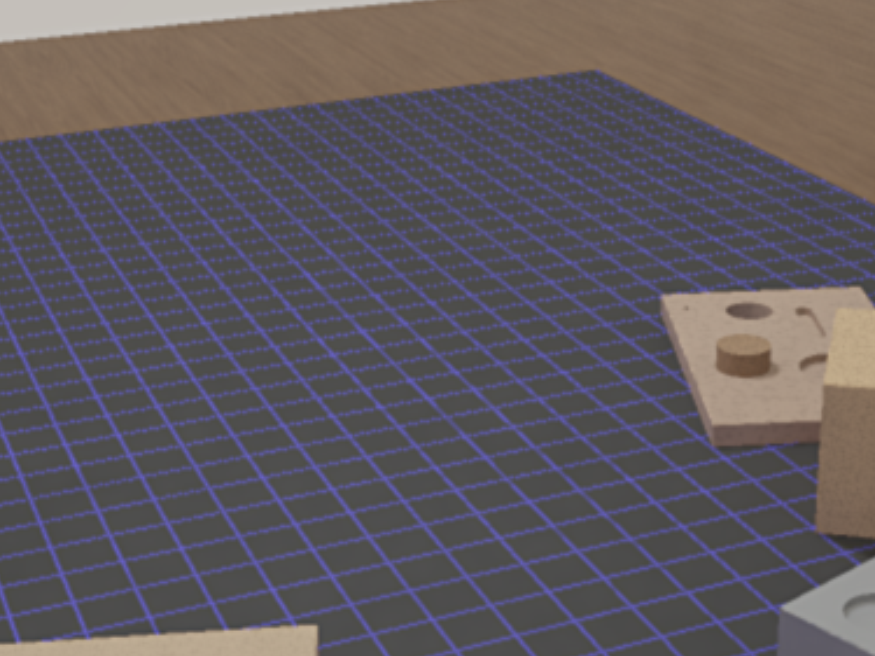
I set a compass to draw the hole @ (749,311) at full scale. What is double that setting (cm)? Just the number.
2.6
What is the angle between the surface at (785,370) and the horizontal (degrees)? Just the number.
1
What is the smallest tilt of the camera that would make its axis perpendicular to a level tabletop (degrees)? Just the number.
68
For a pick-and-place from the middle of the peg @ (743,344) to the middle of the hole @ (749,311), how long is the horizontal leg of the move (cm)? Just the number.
7.9
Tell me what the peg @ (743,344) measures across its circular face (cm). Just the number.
2.8
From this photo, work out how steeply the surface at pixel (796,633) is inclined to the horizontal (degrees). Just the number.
90
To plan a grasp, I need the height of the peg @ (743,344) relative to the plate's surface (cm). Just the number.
1.3
